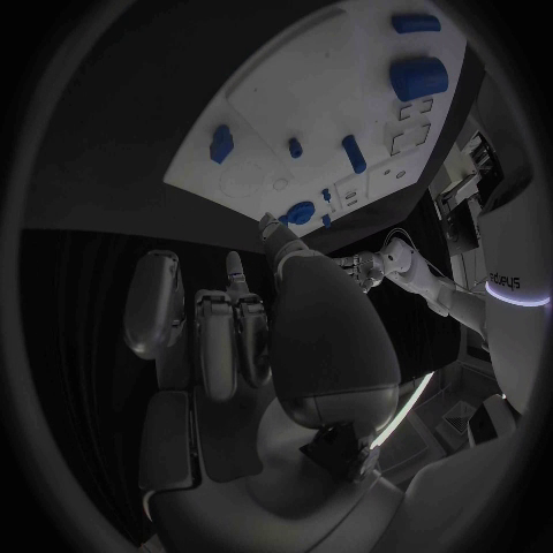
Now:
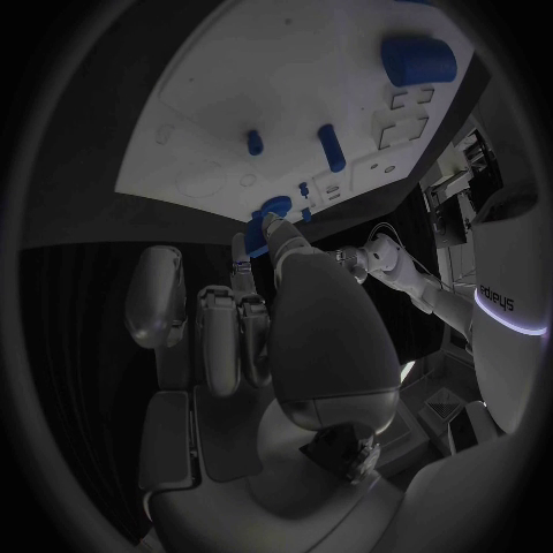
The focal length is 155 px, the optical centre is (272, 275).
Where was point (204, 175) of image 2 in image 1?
[245, 176]
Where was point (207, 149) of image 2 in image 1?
[252, 152]
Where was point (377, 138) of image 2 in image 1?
[389, 146]
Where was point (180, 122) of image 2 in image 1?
[235, 125]
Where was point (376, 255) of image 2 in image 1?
[390, 257]
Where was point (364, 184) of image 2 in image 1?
[379, 190]
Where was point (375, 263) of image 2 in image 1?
[390, 265]
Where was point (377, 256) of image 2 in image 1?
[391, 258]
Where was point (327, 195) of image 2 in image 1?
[346, 201]
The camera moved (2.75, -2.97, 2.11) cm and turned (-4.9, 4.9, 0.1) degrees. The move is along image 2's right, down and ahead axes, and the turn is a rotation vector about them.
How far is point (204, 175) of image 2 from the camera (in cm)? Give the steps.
Same point in image 1: (245, 176)
Lens distortion: too large to triangulate
Depth ≈ 15.9 cm
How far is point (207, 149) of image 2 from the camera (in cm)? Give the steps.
Same point in image 1: (252, 152)
Lens distortion: too large to triangulate
Depth ≈ 12.6 cm
